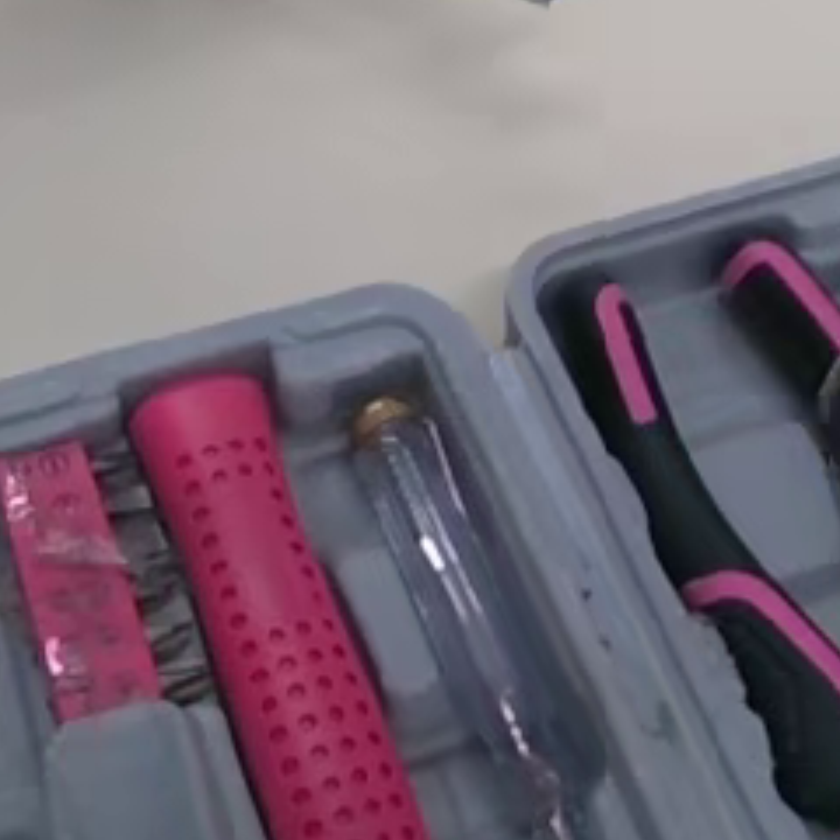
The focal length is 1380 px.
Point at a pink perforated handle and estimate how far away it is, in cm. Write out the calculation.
Location: (320, 754)
Opposite edges: (237, 724), (369, 677)
Span in pixels = sqrt((369 - 237)^2 + (724 - 677)^2) = 140 px
True span: about 2.1 cm
Depth = focal length * true span / span in pixels = 1380 * 2.1 / 140 = 20.7 cm
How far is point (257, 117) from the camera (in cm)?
28.4
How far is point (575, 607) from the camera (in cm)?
21.3
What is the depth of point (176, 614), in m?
0.22
